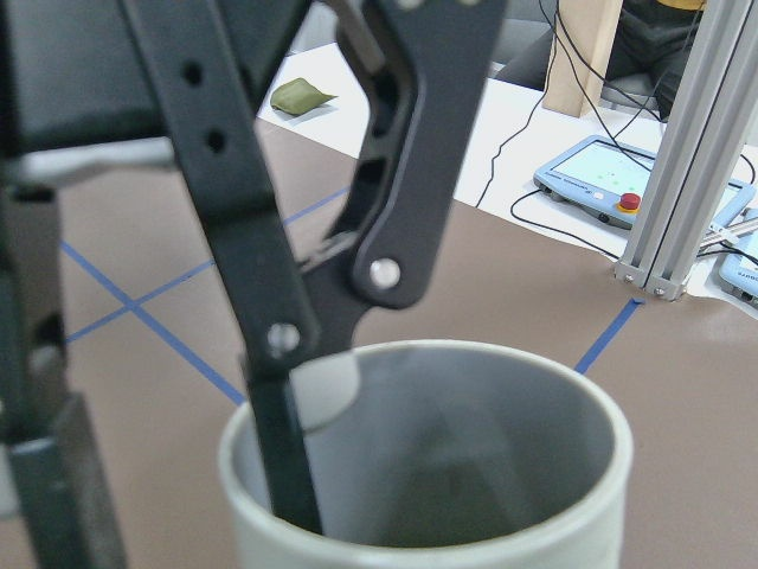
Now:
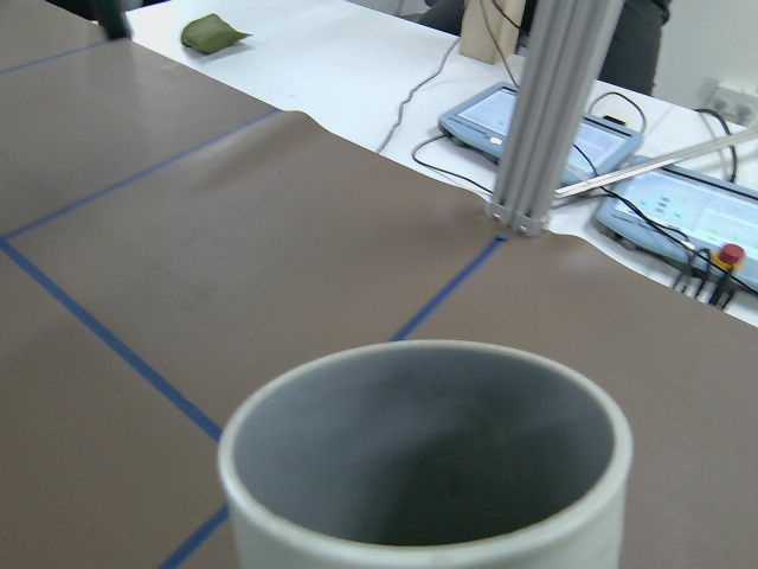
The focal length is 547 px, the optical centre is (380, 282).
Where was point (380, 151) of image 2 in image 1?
[478, 206]
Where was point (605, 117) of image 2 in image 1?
hidden
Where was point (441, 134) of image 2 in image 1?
[536, 189]
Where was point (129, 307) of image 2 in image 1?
hidden
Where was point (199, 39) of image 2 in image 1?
[289, 102]
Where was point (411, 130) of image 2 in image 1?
[504, 186]
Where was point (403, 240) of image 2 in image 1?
[531, 303]
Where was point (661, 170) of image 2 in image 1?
out of view
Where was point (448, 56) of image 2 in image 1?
[534, 111]
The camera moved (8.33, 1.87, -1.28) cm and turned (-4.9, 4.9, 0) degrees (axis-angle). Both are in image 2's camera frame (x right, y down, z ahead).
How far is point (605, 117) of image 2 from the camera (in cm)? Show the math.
In image 1: hidden, so can't triangulate
Estimated depth ≈ 102.4 cm
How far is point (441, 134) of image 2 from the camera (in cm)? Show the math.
In image 1: (536, 189)
Lens distortion: small
Without the rotation = (536, 189) rotated by (4.9, -4.9, 0) degrees = (489, 142)
Parallax in x = 489 - 441 = 48 px
Pixels from centre = 489 - 380 = 109 px
Depth = (focal length × move right - pixels from centre × move ahead) / parallax = (547 × 8.33 - 109 × (-1.28)) / 48 = (4556.51 - (-139.52)) / 48 = 4696.03 / 48 = 97.8 cm
